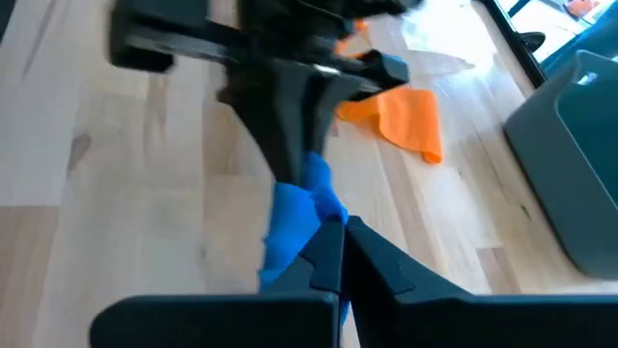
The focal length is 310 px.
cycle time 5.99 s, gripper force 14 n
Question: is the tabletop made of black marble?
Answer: no, it looks like light wood

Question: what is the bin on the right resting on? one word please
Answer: table

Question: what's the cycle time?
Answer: the cycle time is 5.99 s.

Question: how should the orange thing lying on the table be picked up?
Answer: pinch a raised fold and lift gently

Question: Is it the spot at pixel <442, 73> or the blue cloth at <293, 221> that's closer to the camera?
Answer: the blue cloth at <293, 221>

